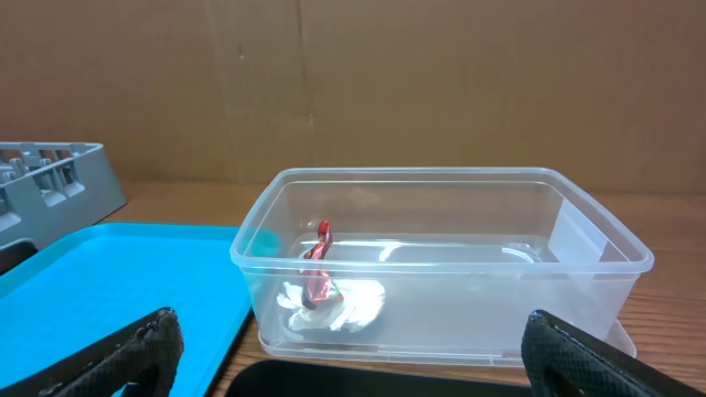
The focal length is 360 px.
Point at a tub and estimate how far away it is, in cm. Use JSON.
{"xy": [441, 265], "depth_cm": 25.3}
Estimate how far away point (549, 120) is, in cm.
55.4
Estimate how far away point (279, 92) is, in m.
0.589
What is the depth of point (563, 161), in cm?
57.9
